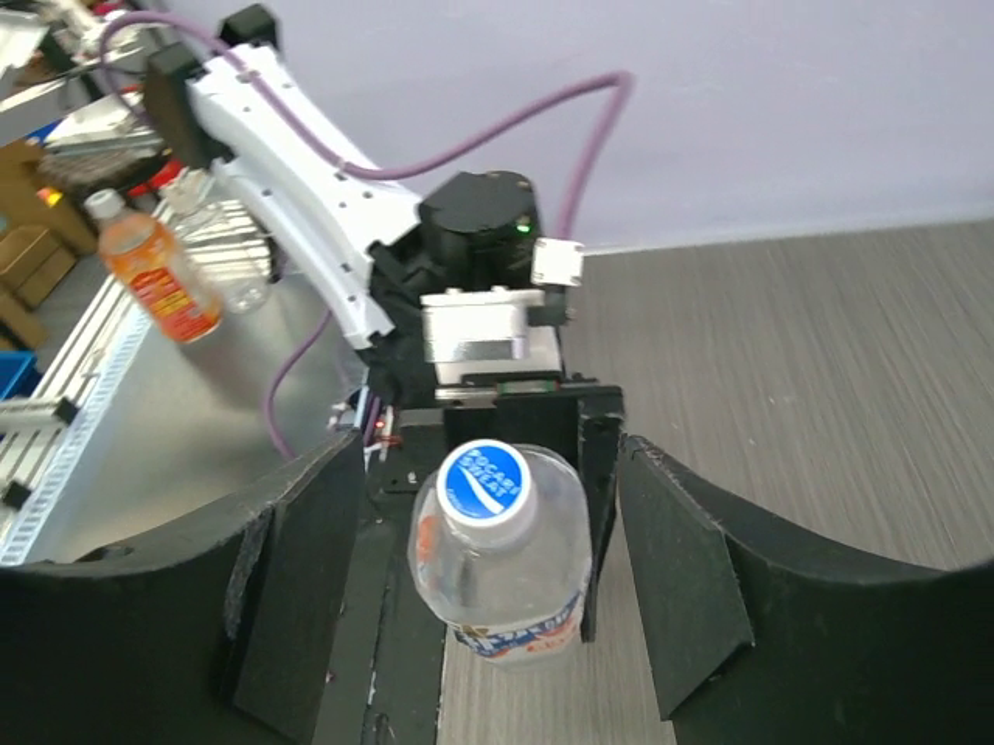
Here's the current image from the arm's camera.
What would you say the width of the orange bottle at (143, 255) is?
Something like 76 mm.

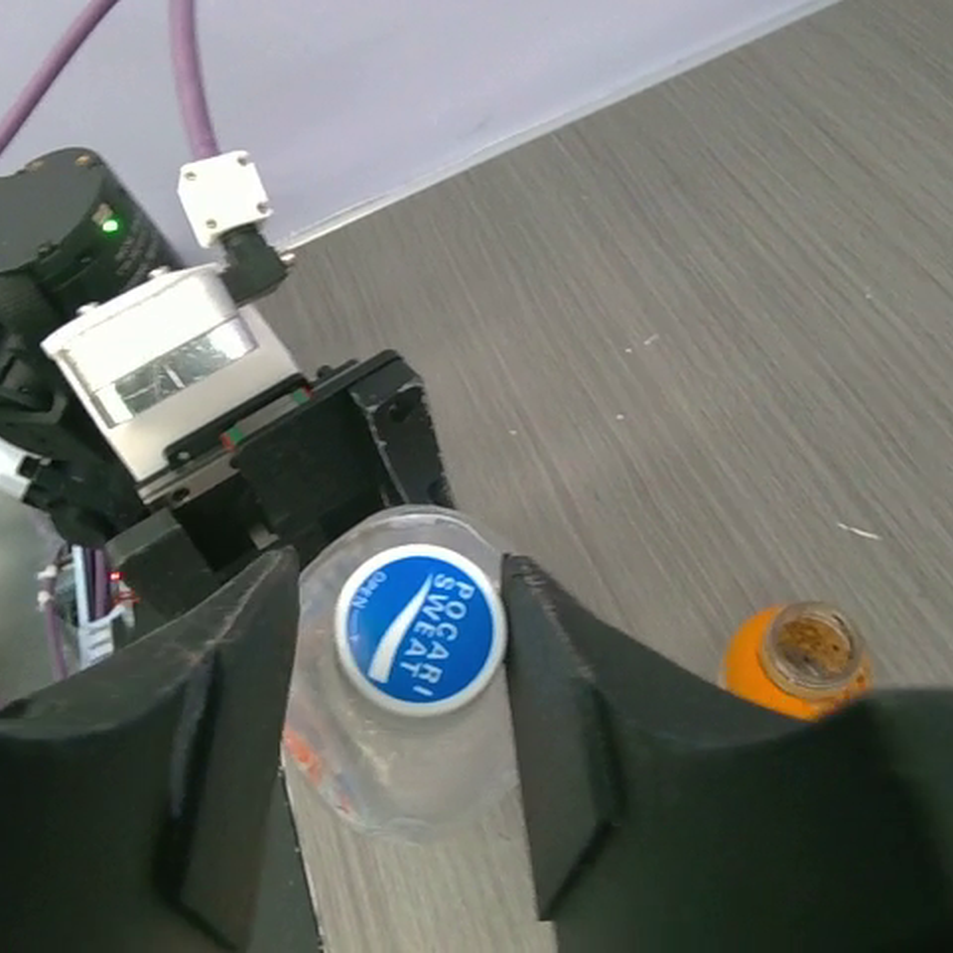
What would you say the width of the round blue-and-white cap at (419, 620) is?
Something like 29 mm.

